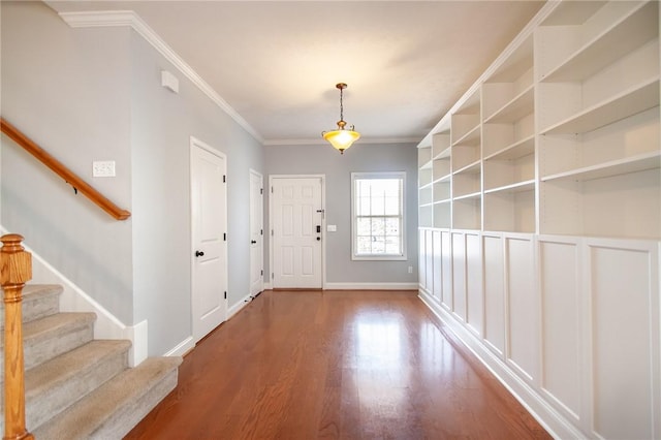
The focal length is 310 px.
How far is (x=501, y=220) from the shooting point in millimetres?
2662

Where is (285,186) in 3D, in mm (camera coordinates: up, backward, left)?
(607, -5559, 812)

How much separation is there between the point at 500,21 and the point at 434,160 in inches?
78.8

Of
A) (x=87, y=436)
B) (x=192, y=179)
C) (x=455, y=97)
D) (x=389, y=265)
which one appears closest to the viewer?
(x=87, y=436)

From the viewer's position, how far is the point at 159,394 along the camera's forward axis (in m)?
2.08

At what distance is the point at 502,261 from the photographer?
93.0 inches

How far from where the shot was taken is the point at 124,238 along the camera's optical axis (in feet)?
7.16

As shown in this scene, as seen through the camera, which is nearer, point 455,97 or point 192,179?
point 192,179

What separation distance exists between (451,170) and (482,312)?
1.61m

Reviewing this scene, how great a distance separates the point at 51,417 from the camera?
5.37ft

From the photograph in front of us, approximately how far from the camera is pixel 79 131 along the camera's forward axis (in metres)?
2.21

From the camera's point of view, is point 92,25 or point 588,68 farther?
point 92,25

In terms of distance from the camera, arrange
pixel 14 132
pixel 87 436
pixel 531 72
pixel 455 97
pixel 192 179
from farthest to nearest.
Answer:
pixel 455 97 → pixel 192 179 → pixel 531 72 → pixel 14 132 → pixel 87 436

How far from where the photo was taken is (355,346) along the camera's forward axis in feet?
9.80

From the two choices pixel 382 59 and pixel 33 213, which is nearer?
pixel 33 213

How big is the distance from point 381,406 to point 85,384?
1825 mm

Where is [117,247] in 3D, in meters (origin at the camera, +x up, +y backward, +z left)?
(-0.19, -2.19, 1.52)

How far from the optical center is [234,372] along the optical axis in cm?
249

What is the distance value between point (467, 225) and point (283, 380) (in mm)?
2503

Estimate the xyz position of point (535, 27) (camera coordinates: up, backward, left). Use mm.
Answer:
(1224, -1953, -1303)

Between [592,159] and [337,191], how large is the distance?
3.92m

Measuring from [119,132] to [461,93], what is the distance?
338 cm

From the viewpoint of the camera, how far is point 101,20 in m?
2.18
